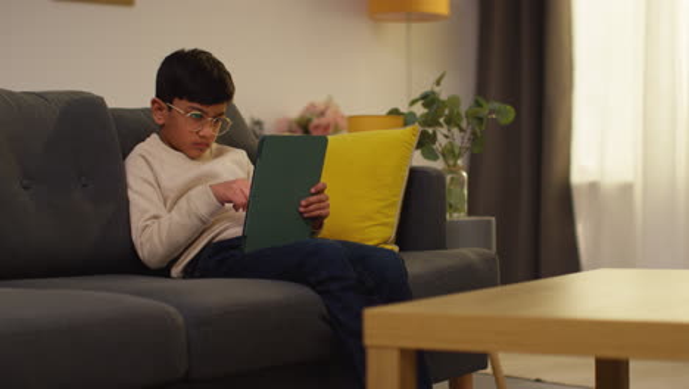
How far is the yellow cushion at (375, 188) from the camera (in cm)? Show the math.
Opposite edges: (378, 129), (357, 243)
Real size ≈ 28.6 cm
Size in the image = √((378 - 357)² + (243 - 129)²) = 116 px
Focal length ≈ 1010 px
Depth = focal length · real size / size in the image = 1010 · 28.6 / 116 = 249.0 cm
